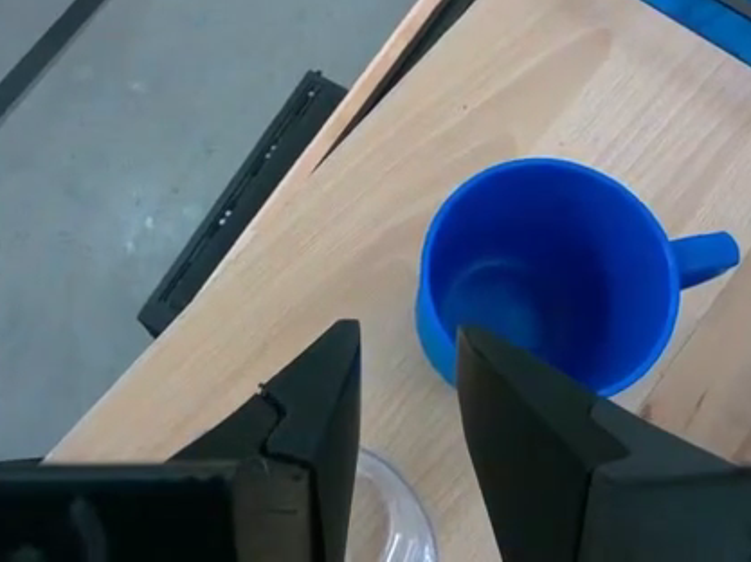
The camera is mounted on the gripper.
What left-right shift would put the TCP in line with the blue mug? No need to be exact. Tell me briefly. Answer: 79 mm right to line up with the blue mug.
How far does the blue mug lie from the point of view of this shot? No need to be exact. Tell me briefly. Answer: I'd say 264 mm.
